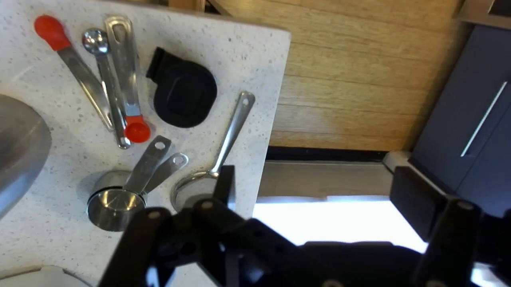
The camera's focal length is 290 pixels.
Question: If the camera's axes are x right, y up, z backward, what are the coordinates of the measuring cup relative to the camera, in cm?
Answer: (-14.6, -6.7, -30.2)

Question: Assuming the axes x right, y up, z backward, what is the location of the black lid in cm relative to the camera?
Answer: (-6.7, 4.7, -27.3)

